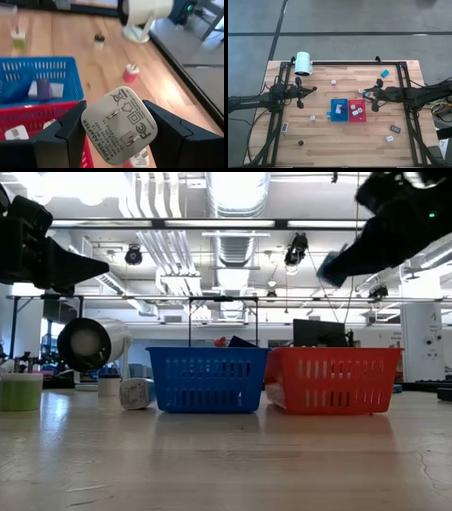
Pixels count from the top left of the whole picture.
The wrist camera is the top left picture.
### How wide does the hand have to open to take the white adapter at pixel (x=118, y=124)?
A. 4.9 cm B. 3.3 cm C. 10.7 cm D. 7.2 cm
B

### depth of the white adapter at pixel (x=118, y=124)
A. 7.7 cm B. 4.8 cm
A

